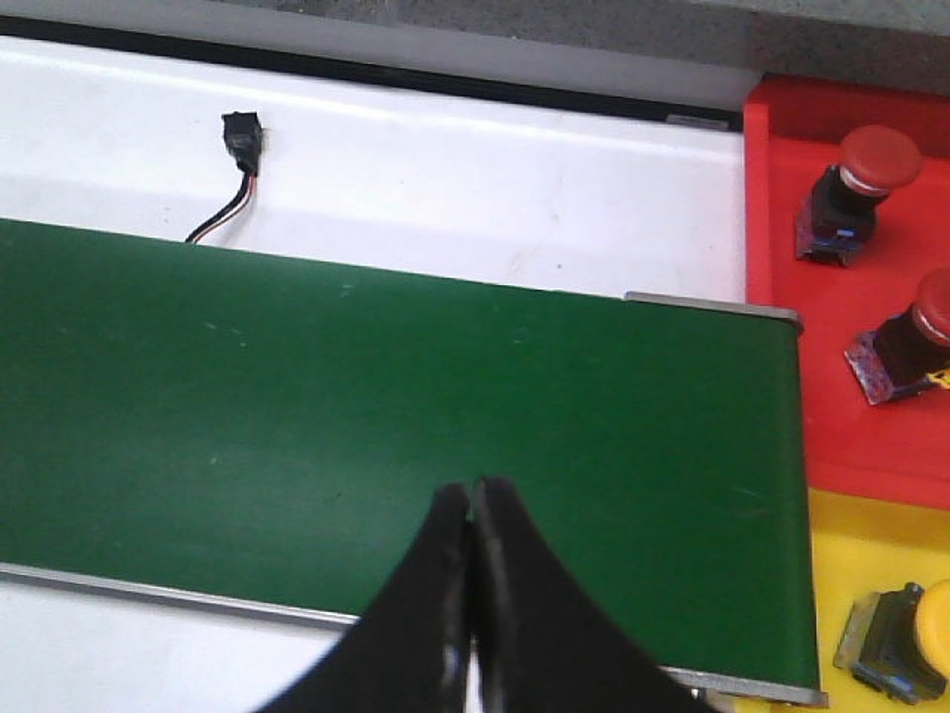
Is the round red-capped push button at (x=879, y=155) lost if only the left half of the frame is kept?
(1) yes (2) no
(1) yes

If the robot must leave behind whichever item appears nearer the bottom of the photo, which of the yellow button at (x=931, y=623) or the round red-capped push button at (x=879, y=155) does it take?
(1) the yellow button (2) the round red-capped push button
(2) the round red-capped push button

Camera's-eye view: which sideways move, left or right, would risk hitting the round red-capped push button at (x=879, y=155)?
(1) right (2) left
(1) right

